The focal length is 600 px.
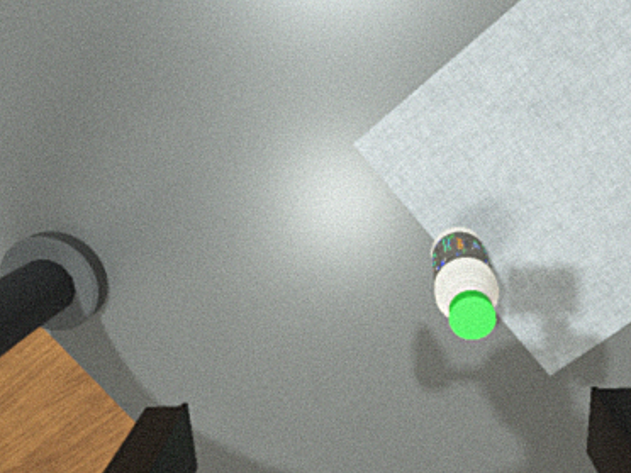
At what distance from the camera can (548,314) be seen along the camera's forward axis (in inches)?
20.25

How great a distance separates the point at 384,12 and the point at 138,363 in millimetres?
392

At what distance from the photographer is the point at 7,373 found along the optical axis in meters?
1.647

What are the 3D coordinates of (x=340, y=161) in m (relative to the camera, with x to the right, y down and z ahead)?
(0.022, -0.063, 0.506)

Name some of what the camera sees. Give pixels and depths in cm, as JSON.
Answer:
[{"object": "bottle", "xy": [465, 282], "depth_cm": 39.8}]

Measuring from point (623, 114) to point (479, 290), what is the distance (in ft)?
0.665

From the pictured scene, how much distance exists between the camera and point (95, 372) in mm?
604

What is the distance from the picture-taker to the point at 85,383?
5.318ft

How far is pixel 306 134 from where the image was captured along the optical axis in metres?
0.504

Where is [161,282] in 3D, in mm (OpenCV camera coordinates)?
(-138, 42, 565)

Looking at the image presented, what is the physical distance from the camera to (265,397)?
22.99 inches

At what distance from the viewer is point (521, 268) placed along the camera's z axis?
1.662 ft

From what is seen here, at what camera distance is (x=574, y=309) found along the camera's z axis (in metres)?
0.509
